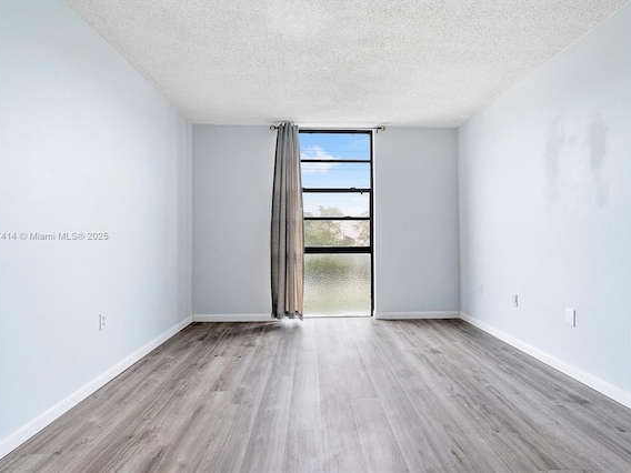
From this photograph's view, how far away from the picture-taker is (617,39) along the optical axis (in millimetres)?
2284

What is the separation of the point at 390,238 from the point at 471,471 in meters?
3.26

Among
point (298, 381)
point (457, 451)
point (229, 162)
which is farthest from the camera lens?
point (229, 162)

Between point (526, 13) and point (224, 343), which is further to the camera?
point (224, 343)

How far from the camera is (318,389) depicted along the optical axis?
249 cm

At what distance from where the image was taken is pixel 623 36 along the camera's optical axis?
2.23 metres

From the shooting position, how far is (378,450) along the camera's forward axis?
176cm

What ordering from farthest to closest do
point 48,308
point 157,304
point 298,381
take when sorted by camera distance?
point 157,304
point 298,381
point 48,308

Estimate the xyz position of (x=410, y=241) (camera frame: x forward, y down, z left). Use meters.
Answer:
(4.69, 0.06, -1.20)

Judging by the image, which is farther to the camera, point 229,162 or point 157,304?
point 229,162

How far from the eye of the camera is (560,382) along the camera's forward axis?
8.35 ft

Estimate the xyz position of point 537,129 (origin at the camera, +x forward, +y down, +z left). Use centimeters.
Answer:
(311, -90, -187)

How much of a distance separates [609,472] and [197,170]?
14.6 ft

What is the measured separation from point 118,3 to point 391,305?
3.94m

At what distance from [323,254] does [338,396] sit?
2490 millimetres

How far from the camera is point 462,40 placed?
8.62ft

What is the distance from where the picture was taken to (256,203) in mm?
4602

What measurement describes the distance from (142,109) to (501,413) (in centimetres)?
351

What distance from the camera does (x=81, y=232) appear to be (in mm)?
2388

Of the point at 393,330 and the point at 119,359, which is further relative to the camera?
the point at 393,330

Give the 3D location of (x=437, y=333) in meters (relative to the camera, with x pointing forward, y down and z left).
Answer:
(3.91, 1.03, -1.28)

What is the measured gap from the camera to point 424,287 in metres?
4.69

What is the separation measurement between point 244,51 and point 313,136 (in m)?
2.07
